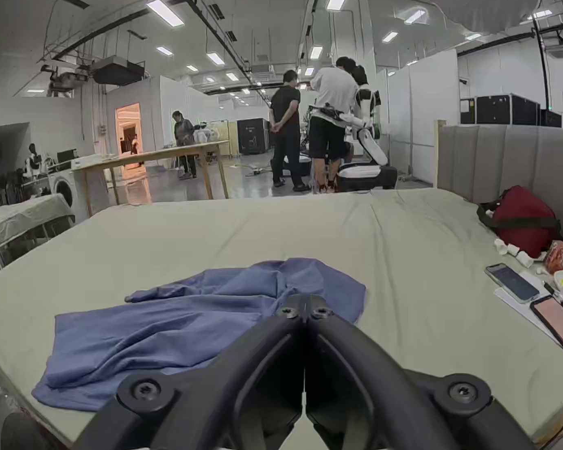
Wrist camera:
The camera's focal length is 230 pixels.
distance camera to point <470, 45> - 4076 millimetres
point <470, 45> / point <457, 248> distance - 8745 millimetres
d(point <201, 210>, point <460, 225>) - 1066 millimetres
sensor-to-point <453, 205> distance - 767 millimetres
point <457, 248> depth (from camera) - 500 millimetres
